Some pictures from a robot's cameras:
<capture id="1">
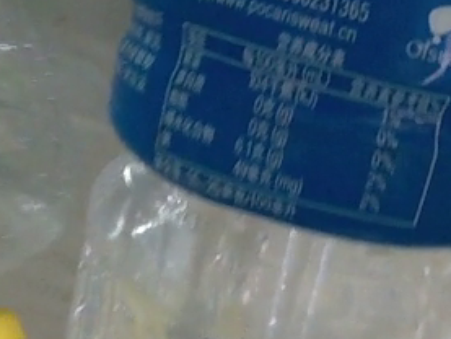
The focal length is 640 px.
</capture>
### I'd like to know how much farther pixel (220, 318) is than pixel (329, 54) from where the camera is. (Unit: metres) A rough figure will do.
0.06 meters

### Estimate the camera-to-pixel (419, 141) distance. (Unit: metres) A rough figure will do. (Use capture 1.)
0.08 meters

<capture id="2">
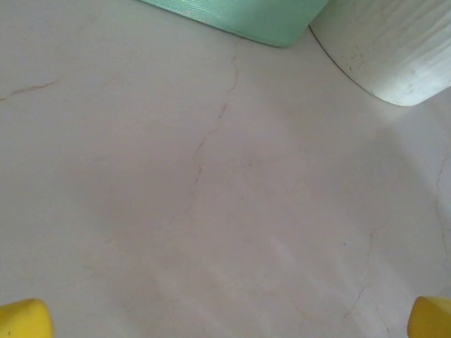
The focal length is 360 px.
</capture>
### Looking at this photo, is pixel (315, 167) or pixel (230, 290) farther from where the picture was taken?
Pixel (315, 167)

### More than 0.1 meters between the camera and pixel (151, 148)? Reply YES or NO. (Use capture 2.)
YES

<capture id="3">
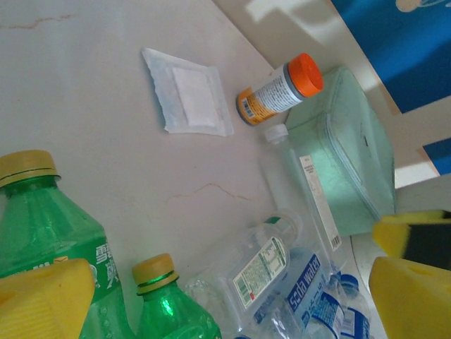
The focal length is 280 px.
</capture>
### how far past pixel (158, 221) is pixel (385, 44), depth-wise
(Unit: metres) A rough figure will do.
0.23 meters

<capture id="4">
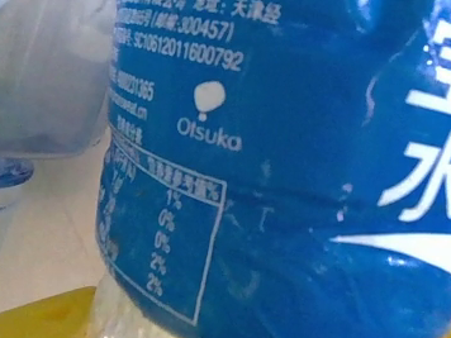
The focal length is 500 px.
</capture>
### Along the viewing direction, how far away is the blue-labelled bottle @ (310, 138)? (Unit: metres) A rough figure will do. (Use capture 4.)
0.05 meters

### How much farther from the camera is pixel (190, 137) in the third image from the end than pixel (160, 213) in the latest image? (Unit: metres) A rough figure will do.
0.19 meters

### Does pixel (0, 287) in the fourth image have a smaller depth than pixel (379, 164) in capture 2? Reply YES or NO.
YES

